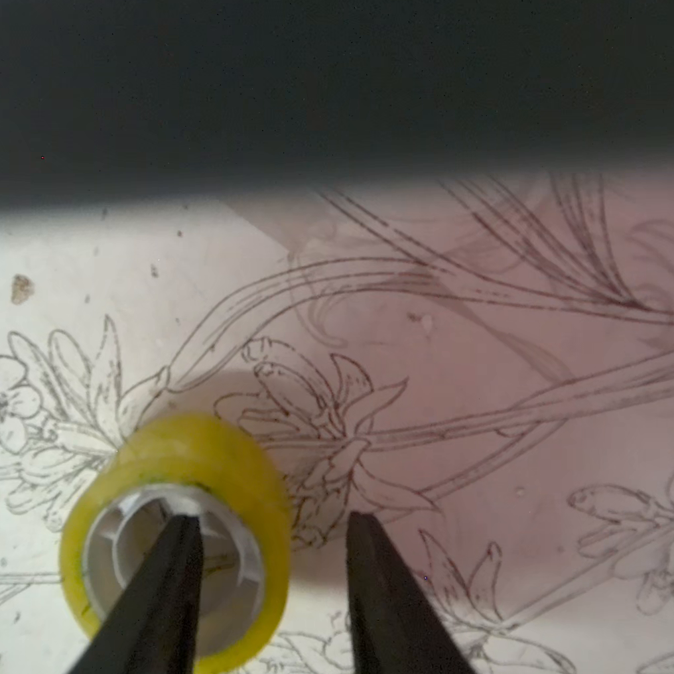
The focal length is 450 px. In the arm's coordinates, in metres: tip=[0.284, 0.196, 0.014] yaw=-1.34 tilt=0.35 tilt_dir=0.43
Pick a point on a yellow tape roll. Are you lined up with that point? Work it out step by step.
Yellow tape roll: pixel (200, 449)
Going straight down, the gripper lands at: (278, 544)
Error right in the image ≈ -0.016 m
Error up in the image ≈ 0.021 m
Image right, in the arm's axes = (cos(yaw), sin(yaw)) = (cos(-1.34), sin(-1.34)) = (0.229, -0.973)
Image up, in the arm's axes = (-sin(yaw), cos(yaw)) = (0.973, 0.229)
Move = error right · image right + error up · image up = -0.016 · (0.229, -0.973) + 0.021 · (0.973, 0.229) = (0.017, 0.020) m
New position = tip + move = (0.284, 0.196) + (0.017, 0.020) = (0.301, 0.216) m
Length of the move = √(0.017² + 0.020²) = 0.026 m
Lined up (within 0.02 m)? 0.026 ≥ 0.02, so no
